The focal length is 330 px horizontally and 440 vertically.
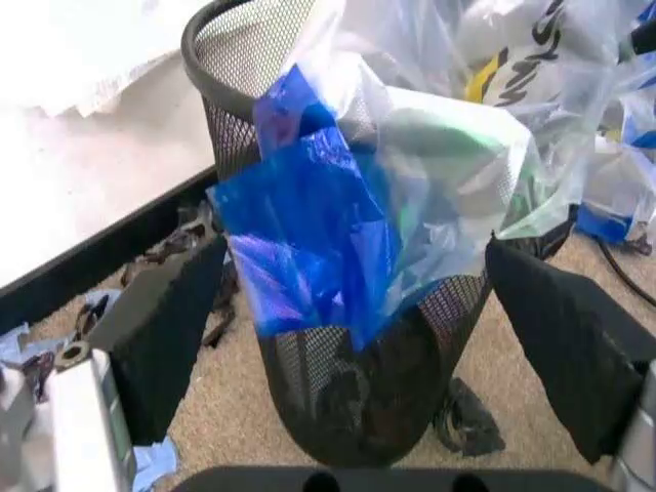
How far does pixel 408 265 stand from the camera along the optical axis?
125 mm

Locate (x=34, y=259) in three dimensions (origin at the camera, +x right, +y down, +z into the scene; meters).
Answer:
(-0.341, 0.011, 0.385)

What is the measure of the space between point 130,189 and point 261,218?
40.2 centimetres

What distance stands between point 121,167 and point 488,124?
0.446 meters

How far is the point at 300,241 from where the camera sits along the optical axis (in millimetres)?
121

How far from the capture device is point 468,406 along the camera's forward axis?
33.7 centimetres

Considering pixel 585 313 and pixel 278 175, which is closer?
pixel 585 313

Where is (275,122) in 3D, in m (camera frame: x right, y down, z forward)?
(-0.018, -0.034, 0.121)

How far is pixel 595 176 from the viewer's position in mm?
510

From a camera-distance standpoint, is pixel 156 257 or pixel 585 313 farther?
pixel 156 257

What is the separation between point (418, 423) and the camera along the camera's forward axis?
285 millimetres

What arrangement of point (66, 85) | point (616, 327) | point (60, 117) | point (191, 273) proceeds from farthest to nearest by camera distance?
1. point (60, 117)
2. point (66, 85)
3. point (191, 273)
4. point (616, 327)

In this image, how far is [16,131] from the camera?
33.8 cm

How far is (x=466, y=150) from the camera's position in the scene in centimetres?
11.3

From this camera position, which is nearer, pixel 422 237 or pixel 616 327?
pixel 616 327

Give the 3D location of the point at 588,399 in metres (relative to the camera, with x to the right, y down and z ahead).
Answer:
(0.063, 0.027, 0.079)

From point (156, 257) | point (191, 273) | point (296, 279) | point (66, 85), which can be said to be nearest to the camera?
point (191, 273)

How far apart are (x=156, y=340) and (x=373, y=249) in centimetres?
7.1

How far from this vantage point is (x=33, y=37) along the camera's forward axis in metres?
0.250

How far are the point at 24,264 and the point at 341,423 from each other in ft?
1.279

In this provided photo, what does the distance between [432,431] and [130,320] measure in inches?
12.48

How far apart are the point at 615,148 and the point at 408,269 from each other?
0.584m

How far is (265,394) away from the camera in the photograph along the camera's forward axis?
1.176ft
